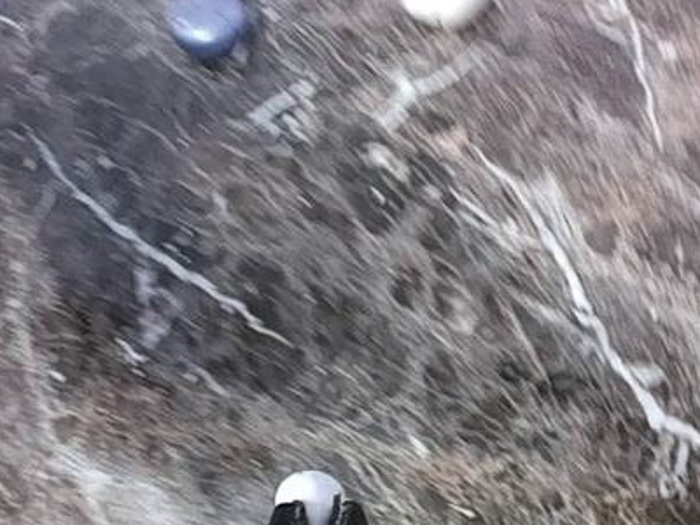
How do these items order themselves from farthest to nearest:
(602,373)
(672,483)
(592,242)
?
1. (592,242)
2. (602,373)
3. (672,483)

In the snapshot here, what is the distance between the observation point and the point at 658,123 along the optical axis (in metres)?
0.25

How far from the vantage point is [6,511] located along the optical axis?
0.25 m

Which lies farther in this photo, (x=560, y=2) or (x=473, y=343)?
(x=560, y=2)

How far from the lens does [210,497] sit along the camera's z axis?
0.23 meters

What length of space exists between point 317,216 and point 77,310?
13.6cm

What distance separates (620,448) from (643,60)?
0.618ft

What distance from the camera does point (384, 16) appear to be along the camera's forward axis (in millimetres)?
326

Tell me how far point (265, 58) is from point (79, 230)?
0.482 feet

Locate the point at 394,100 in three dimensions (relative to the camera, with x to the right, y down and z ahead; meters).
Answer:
(0.023, -0.081, 0.296)

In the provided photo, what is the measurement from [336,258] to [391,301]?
33 millimetres

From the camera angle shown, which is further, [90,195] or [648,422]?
[90,195]

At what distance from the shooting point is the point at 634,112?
0.26m

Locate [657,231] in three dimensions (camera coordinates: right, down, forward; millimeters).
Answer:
(128, -11, 228)

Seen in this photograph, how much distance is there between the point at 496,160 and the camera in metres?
0.26

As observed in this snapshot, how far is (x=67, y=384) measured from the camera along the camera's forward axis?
10.65 inches

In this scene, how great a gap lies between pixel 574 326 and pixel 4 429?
0.907ft

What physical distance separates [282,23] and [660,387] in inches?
11.39

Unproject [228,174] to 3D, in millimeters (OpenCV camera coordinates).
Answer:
(-63, -45, 302)

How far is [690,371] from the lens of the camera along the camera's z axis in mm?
201

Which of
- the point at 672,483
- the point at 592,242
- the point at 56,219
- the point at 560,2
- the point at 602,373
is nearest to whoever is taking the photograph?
the point at 672,483

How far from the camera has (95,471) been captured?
24.6cm
